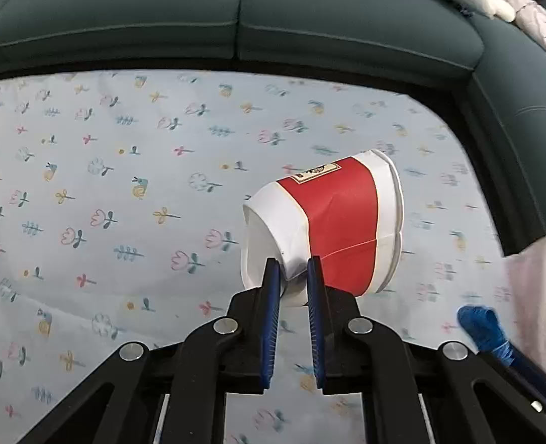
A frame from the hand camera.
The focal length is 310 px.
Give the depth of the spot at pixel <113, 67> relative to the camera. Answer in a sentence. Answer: The spot at pixel <113, 67> lies at roughly 0.65 metres from the camera.
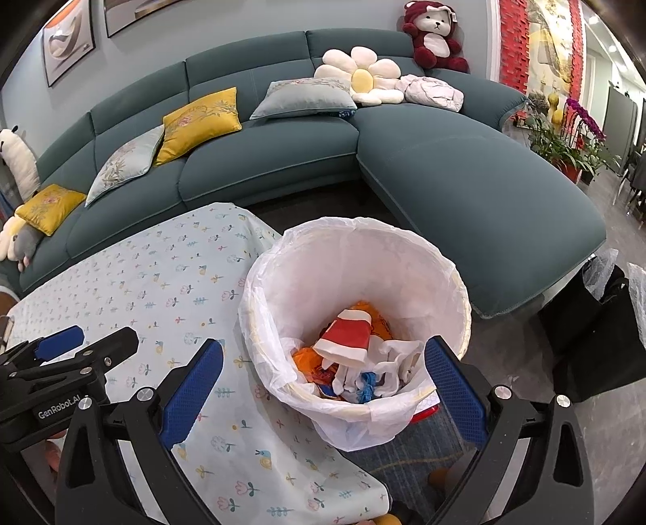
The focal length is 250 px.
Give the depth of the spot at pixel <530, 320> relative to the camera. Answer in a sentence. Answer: The spot at pixel <530, 320> lies at roughly 0.67 metres from the camera.
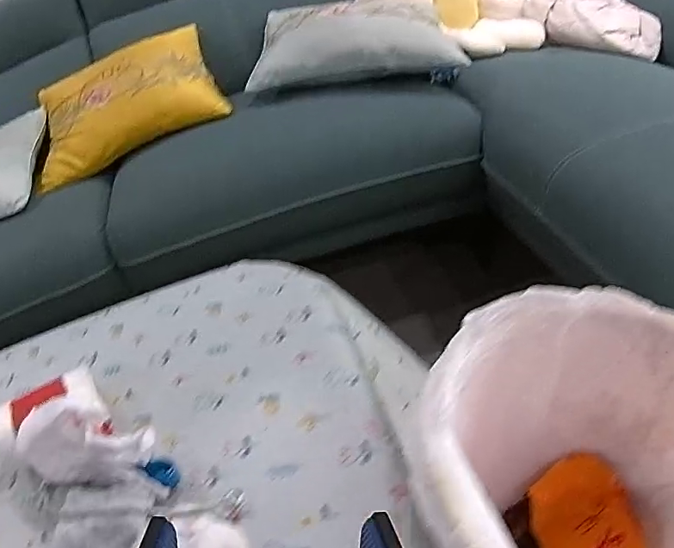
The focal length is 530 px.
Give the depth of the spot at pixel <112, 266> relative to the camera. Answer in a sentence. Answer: The spot at pixel <112, 266> lies at roughly 0.87 metres from the camera.
